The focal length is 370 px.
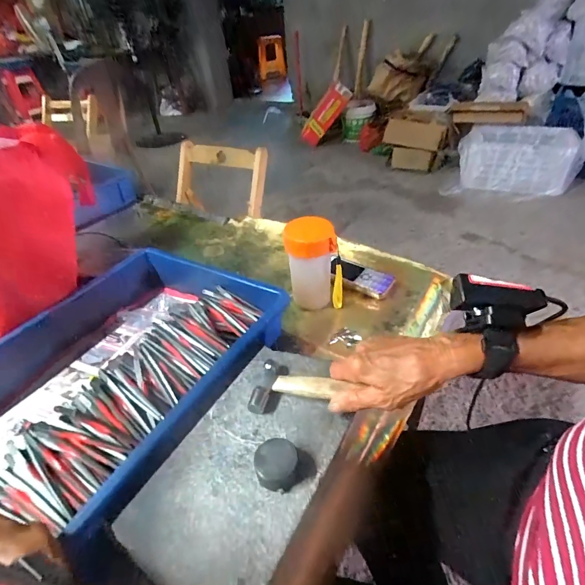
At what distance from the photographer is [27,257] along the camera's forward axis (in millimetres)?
499

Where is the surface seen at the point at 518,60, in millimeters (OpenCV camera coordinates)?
(1282, -1316, 2088)

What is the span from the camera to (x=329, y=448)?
0.340 meters

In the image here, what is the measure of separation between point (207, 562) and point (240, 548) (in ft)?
0.083

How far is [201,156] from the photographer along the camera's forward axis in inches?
50.46

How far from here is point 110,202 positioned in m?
0.851

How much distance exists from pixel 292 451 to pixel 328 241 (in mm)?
278

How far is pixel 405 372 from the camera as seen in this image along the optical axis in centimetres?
31.6

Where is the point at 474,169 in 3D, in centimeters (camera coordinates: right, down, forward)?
(100.2, -67.7, 202.5)

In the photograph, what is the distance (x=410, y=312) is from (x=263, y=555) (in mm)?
385

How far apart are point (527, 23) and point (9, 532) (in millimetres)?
2849

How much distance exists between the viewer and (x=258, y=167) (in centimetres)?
123.5

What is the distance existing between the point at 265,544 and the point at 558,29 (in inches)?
108.30

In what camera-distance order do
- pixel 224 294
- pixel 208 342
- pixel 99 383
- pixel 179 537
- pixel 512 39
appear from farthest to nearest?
1. pixel 512 39
2. pixel 224 294
3. pixel 208 342
4. pixel 99 383
5. pixel 179 537

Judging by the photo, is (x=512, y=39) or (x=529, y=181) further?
(x=512, y=39)

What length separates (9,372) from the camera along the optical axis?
47.1 centimetres

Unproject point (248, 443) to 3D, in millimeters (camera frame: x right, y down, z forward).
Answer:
(-41, 143, 347)

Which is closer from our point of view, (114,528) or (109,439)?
(114,528)

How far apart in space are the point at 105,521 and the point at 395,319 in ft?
1.369

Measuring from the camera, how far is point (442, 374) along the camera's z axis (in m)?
0.311

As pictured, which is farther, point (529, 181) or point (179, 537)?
point (529, 181)

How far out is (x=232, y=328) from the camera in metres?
0.487

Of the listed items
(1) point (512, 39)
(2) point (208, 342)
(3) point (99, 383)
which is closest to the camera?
(3) point (99, 383)
